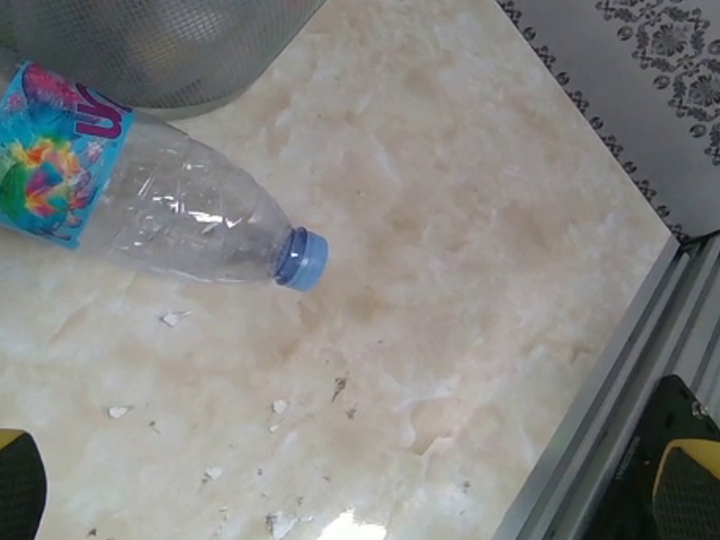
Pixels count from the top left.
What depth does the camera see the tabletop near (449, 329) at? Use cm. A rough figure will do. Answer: About 41 centimetres.
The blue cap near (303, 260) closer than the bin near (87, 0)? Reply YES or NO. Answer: NO.
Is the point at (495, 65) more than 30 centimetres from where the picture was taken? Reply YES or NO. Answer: YES.
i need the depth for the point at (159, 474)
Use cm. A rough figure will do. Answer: About 29 centimetres.
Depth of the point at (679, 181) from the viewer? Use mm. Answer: About 638 millimetres.
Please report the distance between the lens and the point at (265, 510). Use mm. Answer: About 307 millimetres.
